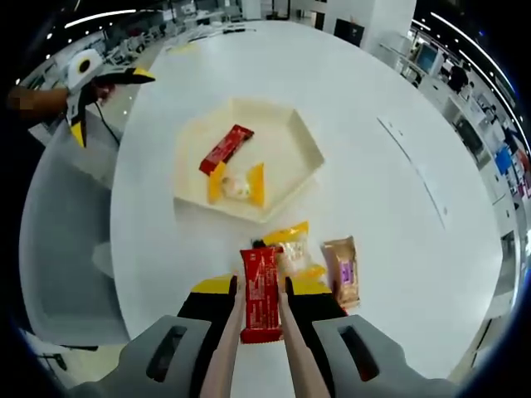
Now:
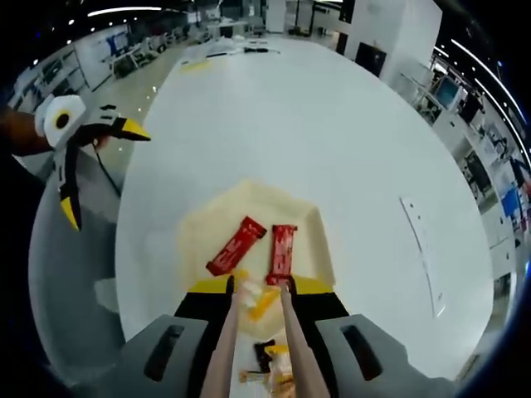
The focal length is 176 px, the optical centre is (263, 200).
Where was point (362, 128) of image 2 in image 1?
[334, 73]
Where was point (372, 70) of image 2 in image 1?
[352, 41]
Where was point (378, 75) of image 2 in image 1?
[359, 45]
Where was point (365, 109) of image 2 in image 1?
[338, 63]
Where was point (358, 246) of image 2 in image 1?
[343, 146]
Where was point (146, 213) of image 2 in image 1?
[144, 147]
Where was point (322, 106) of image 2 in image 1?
[296, 61]
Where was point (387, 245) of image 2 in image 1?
[372, 148]
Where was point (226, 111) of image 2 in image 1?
[211, 71]
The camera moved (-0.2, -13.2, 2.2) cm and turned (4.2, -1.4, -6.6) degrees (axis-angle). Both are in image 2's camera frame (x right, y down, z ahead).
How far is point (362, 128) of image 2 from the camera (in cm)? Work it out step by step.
In image 1: (334, 73)
Lens distortion: too large to triangulate
Depth by eye ≈ 40.6 cm
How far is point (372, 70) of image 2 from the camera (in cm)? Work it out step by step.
In image 1: (352, 41)
Lens distortion: too large to triangulate
Depth by eye ≈ 165.2 cm
